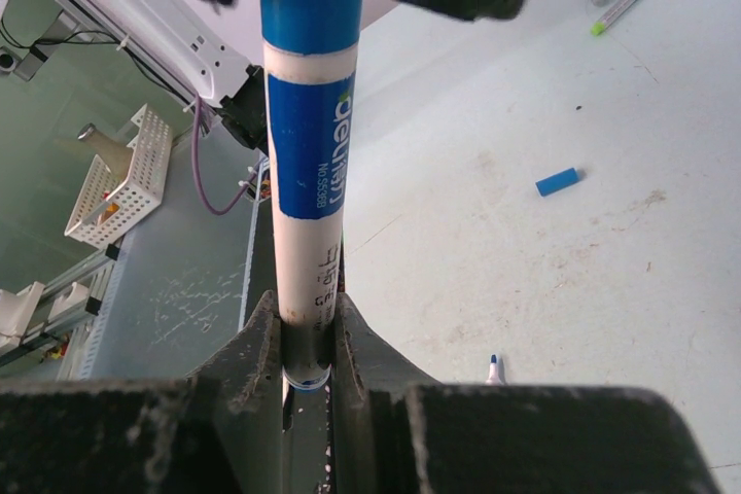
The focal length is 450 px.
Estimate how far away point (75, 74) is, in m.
1.39
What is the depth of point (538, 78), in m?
0.44
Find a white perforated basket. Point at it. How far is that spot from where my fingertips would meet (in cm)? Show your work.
Where the fingertips would meet: at (309, 301), depth ≈ 14.9 cm
White perforated basket: at (136, 195), depth ≈ 83.9 cm
Forward = object depth - fingertip depth = 83.9 - 14.9 = 69.0 cm
Right of the fingertips ≈ -33.1 cm
Down from the fingertips ≈ -11.7 cm
Distance = √(forward² + right² + down²) = √(69.0² + (-33.1)² + (-11.7)²) = 77.4 cm
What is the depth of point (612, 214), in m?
0.33
